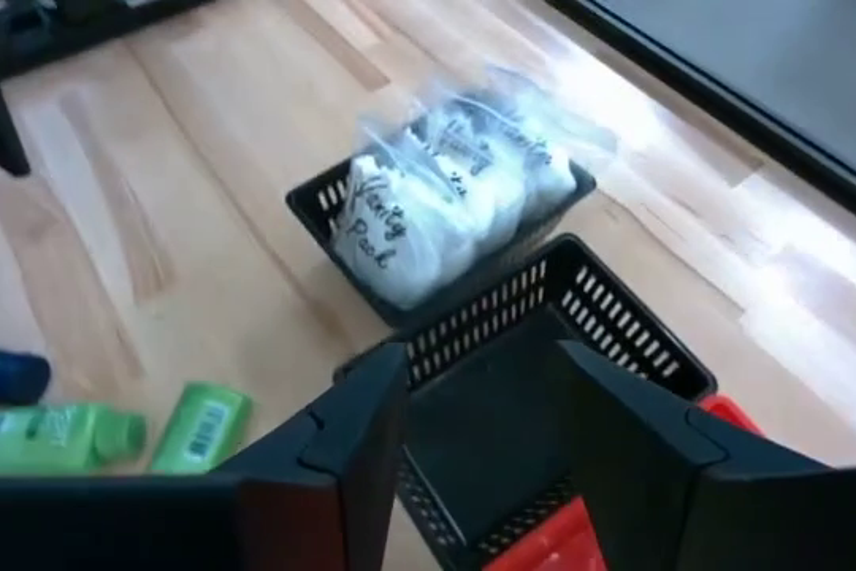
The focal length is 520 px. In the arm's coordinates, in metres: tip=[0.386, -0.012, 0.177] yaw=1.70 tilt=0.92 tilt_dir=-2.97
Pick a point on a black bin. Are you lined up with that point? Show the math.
Black bin: at (484, 484)
Spot straight below the gripper: (483, 508)
Offset right in the picture ≈ 0.001 m
Offset up in the picture ≈ 0.011 m
Picture right, in the arm's axes = (cos(yaw), sin(yaw)) = (cos(1.70), sin(1.70)) = (-0.129, 0.992)
Picture up, in the arm's axes = (-sin(yaw), cos(yaw)) = (-0.992, -0.129)
Move = offset right × picture right + offset up × picture up = 0.001 × (-0.129, 0.992) + 0.011 × (-0.992, -0.129) = (-0.011, 0.000) m
Target = tip + move = (0.386, -0.012) + (-0.011, 0.000) = (0.375, -0.012) m
Distance to move = √((-0.011)² + 0.000²) = 0.011 m
Lined up (within 0.02 m)? 0.011 < 0.02, so yes
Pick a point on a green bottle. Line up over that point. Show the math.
Green bottle: at (40, 441)
Spot straight below the gripper: (483, 508)
Offset right in the picture ≈ -0.223 m
Offset up in the picture ≈ 0.026 m
Picture right, in the arm's axes = (cos(yaw), sin(yaw)) = (cos(1.70), sin(1.70)) = (-0.129, 0.992)
Picture up, in the arm's axes = (-sin(yaw), cos(yaw)) = (-0.992, -0.129)
Move = offset right × picture right + offset up × picture up = -0.223 × (-0.129, 0.992) + 0.026 × (-0.992, -0.129) = (0.003, -0.225) m
Target = tip + move = (0.386, -0.012) + (0.003, -0.225) = (0.389, -0.237) m
Distance to move = √(0.003² + (-0.225)²) = 0.225 m
Lined up already (within 0.02 m)? 0.225 ≥ 0.02, so no
